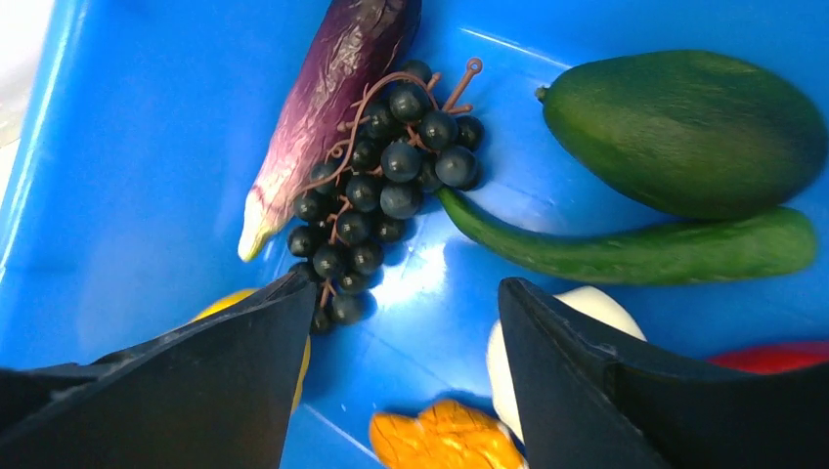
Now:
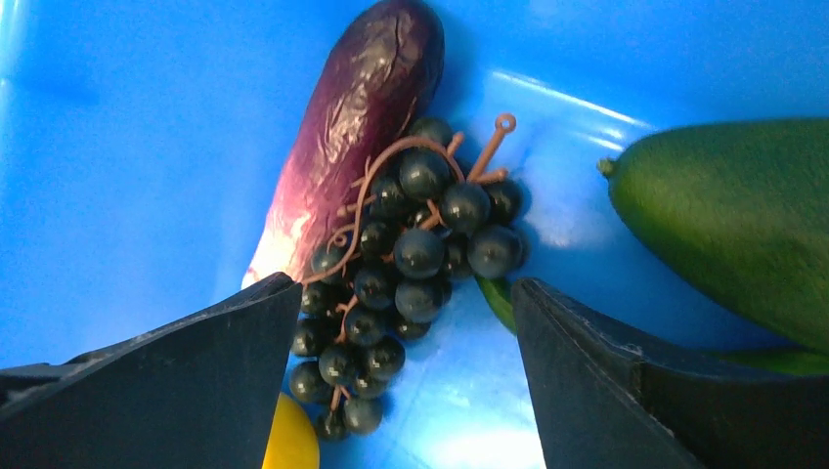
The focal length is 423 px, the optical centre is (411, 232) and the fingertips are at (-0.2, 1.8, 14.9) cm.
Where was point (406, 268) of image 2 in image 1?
[391, 172]
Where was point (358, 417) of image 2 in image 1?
[344, 310]
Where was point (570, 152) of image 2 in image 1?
[518, 90]
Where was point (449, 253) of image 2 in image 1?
[422, 166]
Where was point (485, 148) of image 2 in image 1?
[457, 84]
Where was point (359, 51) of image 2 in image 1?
[355, 0]
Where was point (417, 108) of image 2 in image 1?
[399, 51]
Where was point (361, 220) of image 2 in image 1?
[355, 136]
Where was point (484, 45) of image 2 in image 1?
[451, 5]
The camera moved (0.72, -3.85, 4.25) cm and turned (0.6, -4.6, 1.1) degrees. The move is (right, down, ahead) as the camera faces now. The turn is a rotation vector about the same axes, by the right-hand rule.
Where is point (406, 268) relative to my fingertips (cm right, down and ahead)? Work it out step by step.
Same point in image 1: (391, 172)
Lens distortion: small
Without the rotation = (391, 172) rotated by (-0.6, 4.6, -1.1) degrees = (424, 177)
Disparity in y = 177 - 268 = -91 px
Pixels from centre = 177 - 232 = -55 px
Depth = (focal length * move down - pixels from centre * move ahead) / disparity = (423 * (-3.85) - (-55) * 4.25) / (-91) = (-1628.55 - (-233.75)) / (-91) = -1394.8 / (-91) = 15.3 cm
Right of the camera = (x - centre x) * depth / focal length = (406 - 411) * 15.3 / 423 = -0.2 cm
Down from the camera = (y - centre y) * depth / focal length = (268 - 232) * 15.3 / 423 = 1.3 cm
From the fingertips = (right, down, depth) - fingertips = (-0.2, 1.3, 15.3) - (-0.2, 1.8, 14.9) = (0.0, -0.5, 0.4) cm
Would the fingertips close on that exact spot? maybe
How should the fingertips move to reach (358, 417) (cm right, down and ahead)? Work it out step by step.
Same point in image 1: (344, 310)
Lens distortion: small
Without the rotation = (344, 310) rotated by (-0.6, 4.6, -1.1) degrees = (380, 315)
Disparity in y = 315 - 417 = -102 px
Pixels from centre = 315 - 232 = 83 px
Depth = (focal length * move down - pixels from centre * move ahead) / disparity = (423 * (-3.85) - 83 * 4.25) / (-102) = (-1628.55 - 352.75) / (-102) = -1981.3 / (-102) = 19.4 cm
Right of the camera = (x - centre x) * depth / focal length = (358 - 411) * 19.4 / 423 = -2.4 cm
Down from the camera = (y - centre y) * depth / focal length = (417 - 232) * 19.4 / 423 = 8.5 cm
From the fingertips = (right, down, depth) - fingertips = (-2.4, 8.5, 19.4) - (-0.2, 1.8, 14.9) = (-2.2, 6.7, 4.5) cm
Would the fingertips close on that exact spot? no
